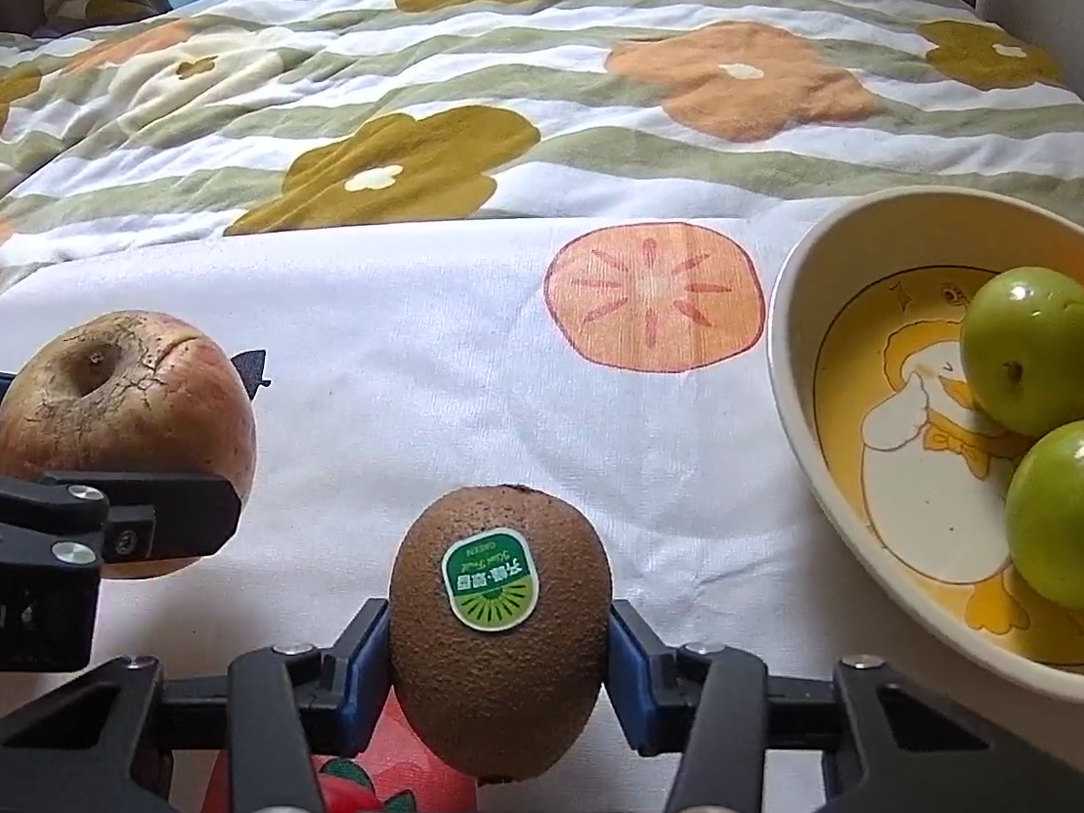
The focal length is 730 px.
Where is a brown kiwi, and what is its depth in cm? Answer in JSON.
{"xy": [495, 704], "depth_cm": 11.9}
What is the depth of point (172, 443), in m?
0.151
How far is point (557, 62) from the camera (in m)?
0.726
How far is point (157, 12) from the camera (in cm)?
127.7
